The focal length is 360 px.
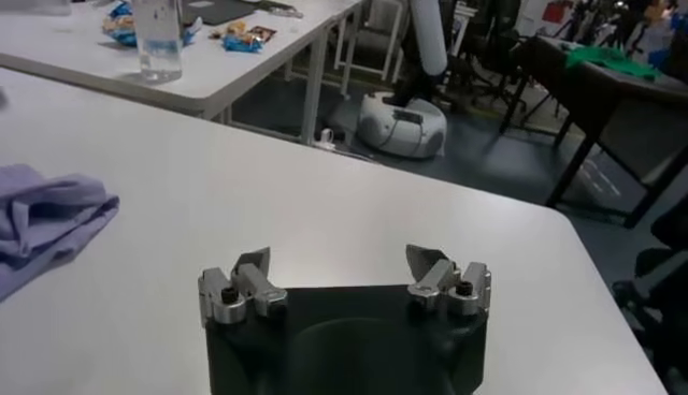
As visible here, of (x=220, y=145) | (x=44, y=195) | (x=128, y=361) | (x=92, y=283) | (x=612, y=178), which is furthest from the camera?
(x=612, y=178)

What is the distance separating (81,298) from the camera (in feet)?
0.915

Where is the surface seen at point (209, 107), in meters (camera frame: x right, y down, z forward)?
(-0.252, -0.170, 0.645)

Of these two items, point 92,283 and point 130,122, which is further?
point 130,122

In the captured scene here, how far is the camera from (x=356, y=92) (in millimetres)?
3134

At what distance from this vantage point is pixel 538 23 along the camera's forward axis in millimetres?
4260

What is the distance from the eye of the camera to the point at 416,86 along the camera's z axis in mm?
2245

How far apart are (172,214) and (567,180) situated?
2084 mm

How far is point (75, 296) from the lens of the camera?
0.915ft

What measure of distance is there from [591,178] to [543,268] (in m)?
2.622

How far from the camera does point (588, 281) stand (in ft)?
1.319

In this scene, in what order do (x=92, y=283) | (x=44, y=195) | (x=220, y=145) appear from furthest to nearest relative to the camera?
(x=220, y=145) → (x=44, y=195) → (x=92, y=283)

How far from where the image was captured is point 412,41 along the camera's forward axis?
8.269 ft

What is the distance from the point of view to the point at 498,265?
0.398 metres

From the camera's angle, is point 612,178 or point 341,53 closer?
point 612,178

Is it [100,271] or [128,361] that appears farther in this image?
[100,271]

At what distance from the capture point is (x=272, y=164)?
1.593 ft

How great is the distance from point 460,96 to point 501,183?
1.514m

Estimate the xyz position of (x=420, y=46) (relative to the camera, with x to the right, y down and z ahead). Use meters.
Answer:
(0.412, -0.875, 2.005)

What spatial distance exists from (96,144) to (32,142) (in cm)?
6.6

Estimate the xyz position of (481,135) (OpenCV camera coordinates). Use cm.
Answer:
(107.1, -52.9, 285.8)

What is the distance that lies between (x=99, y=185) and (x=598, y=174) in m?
3.074

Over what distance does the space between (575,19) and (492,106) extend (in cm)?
171.1
